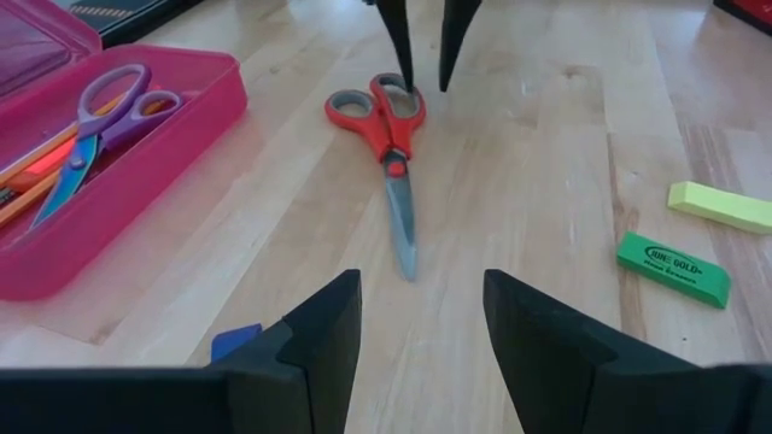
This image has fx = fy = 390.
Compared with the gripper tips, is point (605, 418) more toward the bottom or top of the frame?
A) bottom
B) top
A) bottom
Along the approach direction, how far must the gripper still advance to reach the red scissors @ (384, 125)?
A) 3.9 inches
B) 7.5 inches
B) 7.5 inches
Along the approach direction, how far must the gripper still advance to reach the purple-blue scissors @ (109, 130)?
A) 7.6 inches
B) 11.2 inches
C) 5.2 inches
A) 7.6 inches
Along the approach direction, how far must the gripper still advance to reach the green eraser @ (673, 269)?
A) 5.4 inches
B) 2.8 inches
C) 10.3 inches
B) 2.8 inches
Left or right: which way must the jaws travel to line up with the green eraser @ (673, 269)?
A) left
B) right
B) right
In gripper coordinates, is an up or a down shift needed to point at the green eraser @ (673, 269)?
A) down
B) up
A) down
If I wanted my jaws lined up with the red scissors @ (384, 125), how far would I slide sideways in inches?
left 0.6 inches
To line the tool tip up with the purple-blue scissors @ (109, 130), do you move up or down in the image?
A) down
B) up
B) up
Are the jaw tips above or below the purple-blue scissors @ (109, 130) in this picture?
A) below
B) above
A) below
